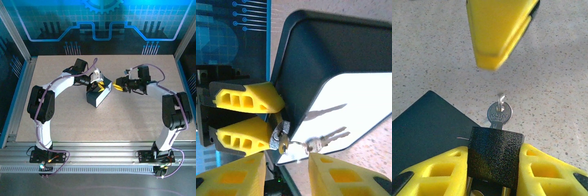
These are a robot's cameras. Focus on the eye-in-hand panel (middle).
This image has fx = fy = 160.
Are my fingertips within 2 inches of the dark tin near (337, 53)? no
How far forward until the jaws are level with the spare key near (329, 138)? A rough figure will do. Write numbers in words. three inches
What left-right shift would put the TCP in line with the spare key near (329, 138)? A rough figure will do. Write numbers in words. two inches to the right
